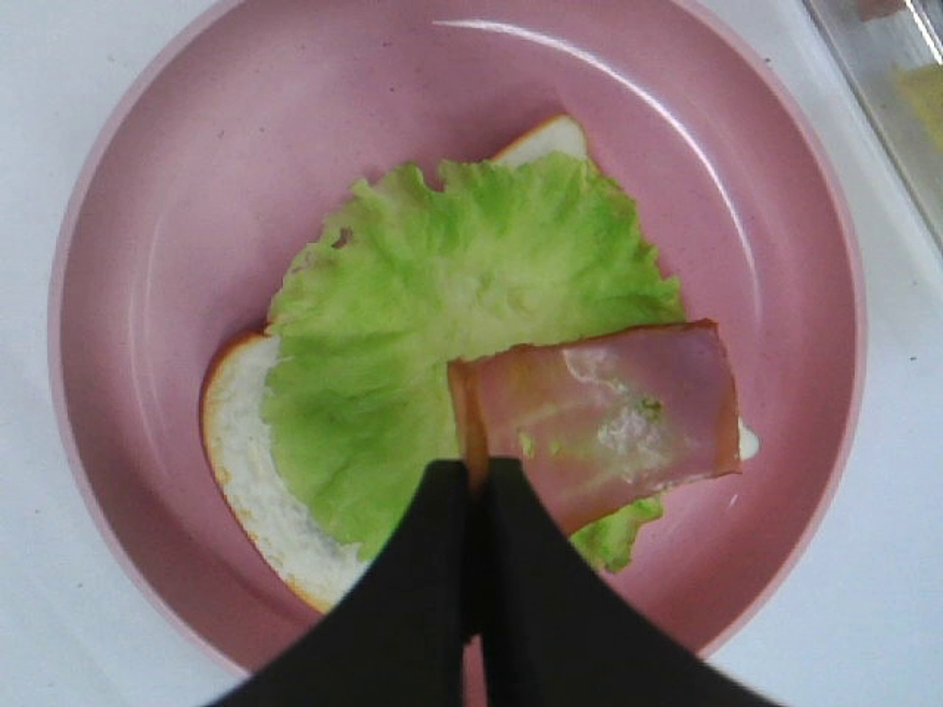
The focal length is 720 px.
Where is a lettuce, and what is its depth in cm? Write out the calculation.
Position in the image: (428, 324)
Opposite edges: (273, 439), (612, 180)
Apparent span = √((612 − 273)² + (439 − 180)²) = 427 px
Physical span ≈ 11.2 cm
Depth = focal length × physical span ÷ apparent span = 720 × 11.2 ÷ 427 = 18.9 cm
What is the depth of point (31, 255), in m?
0.208
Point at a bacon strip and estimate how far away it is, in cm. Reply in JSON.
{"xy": [603, 419], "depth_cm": 16.6}
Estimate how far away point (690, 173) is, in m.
0.209
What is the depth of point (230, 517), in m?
0.204
